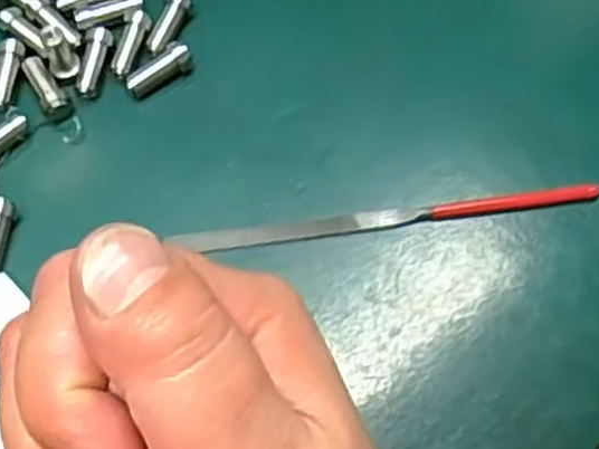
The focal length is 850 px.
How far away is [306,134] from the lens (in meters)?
0.327

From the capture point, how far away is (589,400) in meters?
0.292

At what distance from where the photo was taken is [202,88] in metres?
0.333

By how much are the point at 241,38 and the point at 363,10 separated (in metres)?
0.052

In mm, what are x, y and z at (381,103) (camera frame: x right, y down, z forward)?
(32, -47, 334)

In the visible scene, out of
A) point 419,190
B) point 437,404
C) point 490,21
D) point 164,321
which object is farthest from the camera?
point 490,21

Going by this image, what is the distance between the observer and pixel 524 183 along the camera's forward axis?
31.7cm

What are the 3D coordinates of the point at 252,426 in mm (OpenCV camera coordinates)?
(-8, 34, 144)

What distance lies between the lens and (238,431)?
0.142m

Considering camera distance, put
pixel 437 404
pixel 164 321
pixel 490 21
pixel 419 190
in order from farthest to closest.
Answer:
pixel 490 21 → pixel 419 190 → pixel 437 404 → pixel 164 321

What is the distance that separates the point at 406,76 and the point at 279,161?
0.063 meters

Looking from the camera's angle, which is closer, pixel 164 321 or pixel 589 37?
pixel 164 321

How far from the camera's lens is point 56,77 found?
32.9 cm

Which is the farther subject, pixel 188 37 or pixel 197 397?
pixel 188 37

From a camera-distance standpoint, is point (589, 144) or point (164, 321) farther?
point (589, 144)

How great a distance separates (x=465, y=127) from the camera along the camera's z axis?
0.330m

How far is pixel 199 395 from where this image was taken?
140 mm

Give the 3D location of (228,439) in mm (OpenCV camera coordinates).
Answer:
(-12, 36, 142)

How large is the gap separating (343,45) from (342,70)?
0.46 inches

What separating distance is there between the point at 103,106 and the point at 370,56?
107 mm

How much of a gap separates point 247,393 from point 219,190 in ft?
0.590

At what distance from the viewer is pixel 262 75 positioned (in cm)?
33.5

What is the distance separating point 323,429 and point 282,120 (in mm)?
188
